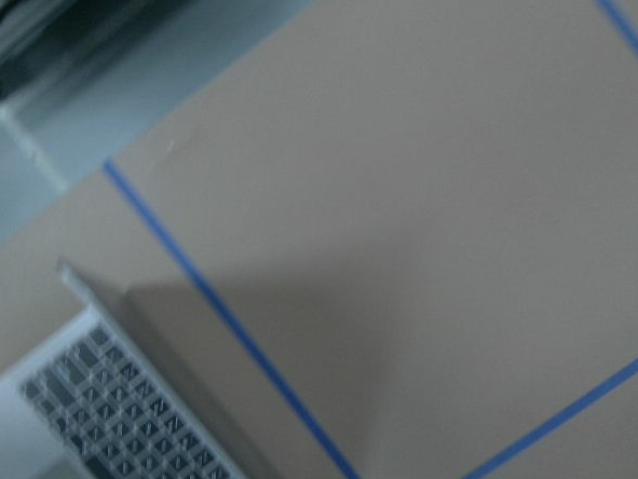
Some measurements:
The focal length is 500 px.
the spot at (443, 104) range from camera: 15.6 inches
point-to-point distance the spot at (623, 64)–the spot at (5, 315): 21.1 inches
line length the spot at (443, 104) to the spot at (488, 310): 6.7 inches
the spot at (623, 64) distance to camera: 15.4 inches
